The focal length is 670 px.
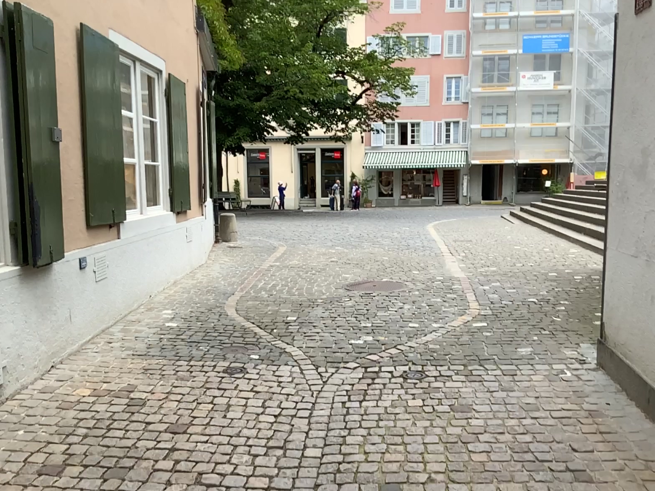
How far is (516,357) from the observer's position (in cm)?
473

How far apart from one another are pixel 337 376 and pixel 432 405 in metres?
0.79

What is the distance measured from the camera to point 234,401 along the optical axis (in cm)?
397

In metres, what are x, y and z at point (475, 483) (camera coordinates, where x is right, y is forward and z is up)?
(0.65, 2.89, -1.04)

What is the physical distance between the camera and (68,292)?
14.8 ft

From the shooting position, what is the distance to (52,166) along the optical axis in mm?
4167

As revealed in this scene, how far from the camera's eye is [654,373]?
345 centimetres

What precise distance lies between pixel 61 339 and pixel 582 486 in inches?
129

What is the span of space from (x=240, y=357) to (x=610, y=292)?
2.53m

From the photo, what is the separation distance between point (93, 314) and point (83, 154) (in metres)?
1.17

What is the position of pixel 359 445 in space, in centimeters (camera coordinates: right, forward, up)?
(16, 336, -102)

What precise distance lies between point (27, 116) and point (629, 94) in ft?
11.4

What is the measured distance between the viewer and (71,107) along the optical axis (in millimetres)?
4681

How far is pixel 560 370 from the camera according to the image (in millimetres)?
4427

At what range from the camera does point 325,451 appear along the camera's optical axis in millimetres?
3291

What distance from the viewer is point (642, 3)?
12.0ft

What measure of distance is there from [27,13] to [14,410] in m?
2.29

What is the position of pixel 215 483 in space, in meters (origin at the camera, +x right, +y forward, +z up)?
(-0.50, 2.95, -1.06)
